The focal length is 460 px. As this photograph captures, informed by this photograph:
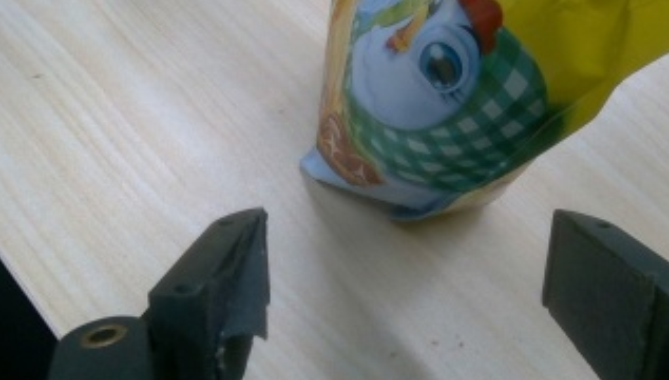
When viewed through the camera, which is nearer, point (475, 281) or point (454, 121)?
point (454, 121)

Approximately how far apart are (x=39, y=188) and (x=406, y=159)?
0.378ft

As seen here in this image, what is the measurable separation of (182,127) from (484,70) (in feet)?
0.39

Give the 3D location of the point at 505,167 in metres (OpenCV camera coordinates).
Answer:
(0.039, -0.005, 0.103)

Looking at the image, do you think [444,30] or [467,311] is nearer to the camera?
[444,30]

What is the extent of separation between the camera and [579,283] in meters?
0.09

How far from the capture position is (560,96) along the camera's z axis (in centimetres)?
7.9

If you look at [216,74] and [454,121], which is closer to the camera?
[454,121]

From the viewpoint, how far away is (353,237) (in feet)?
0.52

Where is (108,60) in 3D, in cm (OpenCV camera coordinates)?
(-8.4, -4.8, 17.8)

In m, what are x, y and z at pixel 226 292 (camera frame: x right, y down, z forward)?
(-0.017, 0.017, 0.074)

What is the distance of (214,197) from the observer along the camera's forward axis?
156mm

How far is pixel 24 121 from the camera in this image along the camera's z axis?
160mm

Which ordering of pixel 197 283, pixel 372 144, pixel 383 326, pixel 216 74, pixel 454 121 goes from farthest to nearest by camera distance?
pixel 216 74
pixel 383 326
pixel 372 144
pixel 454 121
pixel 197 283

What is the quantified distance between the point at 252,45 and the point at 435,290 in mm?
123

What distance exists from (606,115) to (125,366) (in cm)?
23.0

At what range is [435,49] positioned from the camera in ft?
0.29

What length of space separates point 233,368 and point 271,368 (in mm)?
58

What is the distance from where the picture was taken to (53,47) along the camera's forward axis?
0.18 metres

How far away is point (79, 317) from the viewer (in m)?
0.13

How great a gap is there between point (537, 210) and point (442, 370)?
78 mm

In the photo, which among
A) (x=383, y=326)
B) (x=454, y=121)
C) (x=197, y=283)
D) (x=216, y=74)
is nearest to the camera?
(x=197, y=283)

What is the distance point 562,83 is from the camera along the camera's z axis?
0.253 feet
